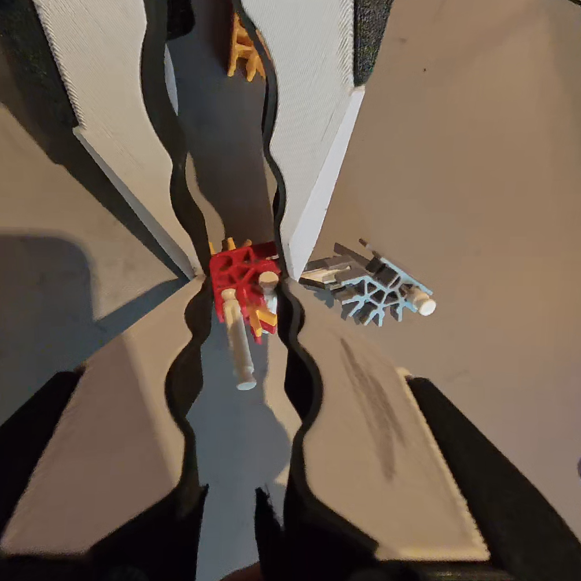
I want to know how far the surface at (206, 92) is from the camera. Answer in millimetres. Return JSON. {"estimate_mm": 179}
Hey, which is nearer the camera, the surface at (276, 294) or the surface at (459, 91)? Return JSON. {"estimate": "surface at (276, 294)"}
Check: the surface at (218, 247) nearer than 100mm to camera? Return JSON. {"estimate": false}
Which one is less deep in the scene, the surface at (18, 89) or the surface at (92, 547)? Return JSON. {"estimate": "surface at (92, 547)"}
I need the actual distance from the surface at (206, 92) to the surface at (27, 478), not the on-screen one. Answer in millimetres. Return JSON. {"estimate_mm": 153}
